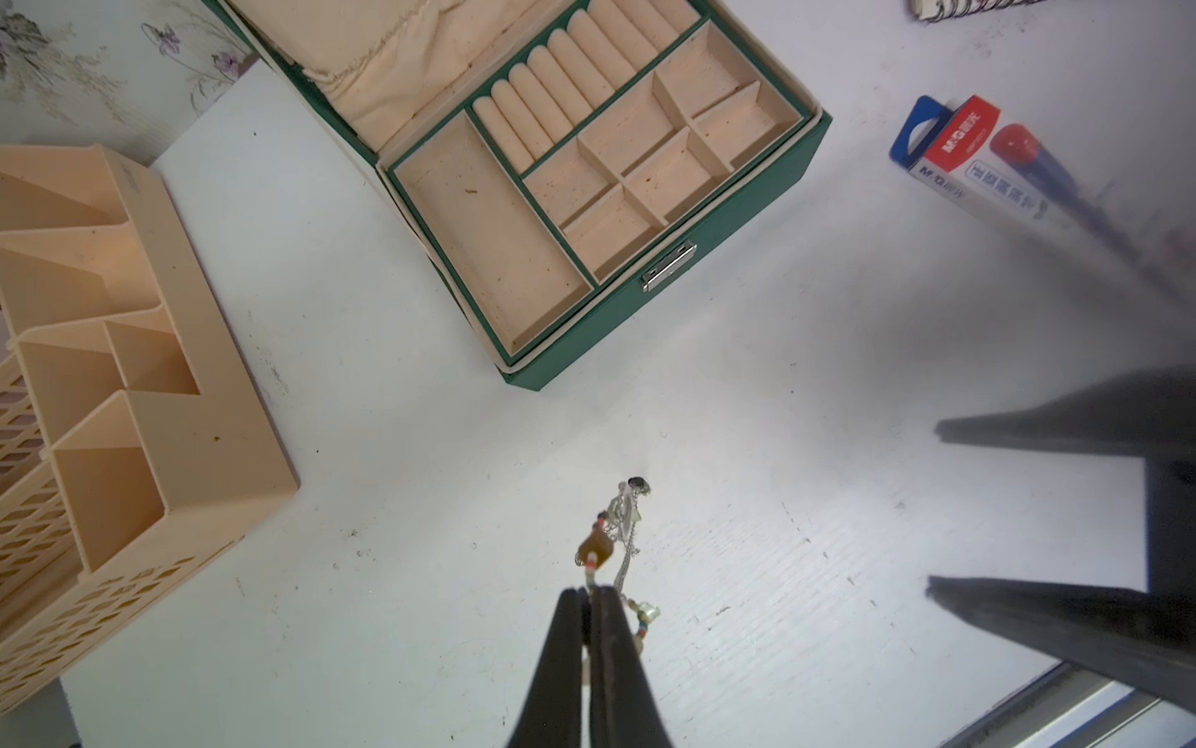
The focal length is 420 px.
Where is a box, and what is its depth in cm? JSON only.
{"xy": [620, 131], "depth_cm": 26.4}
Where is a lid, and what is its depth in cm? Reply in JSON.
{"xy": [388, 55], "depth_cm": 25.6}
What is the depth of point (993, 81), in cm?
27.0
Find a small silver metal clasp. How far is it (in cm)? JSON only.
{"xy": [662, 271], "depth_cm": 25.0}
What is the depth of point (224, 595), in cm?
33.3
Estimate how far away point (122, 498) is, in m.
0.275
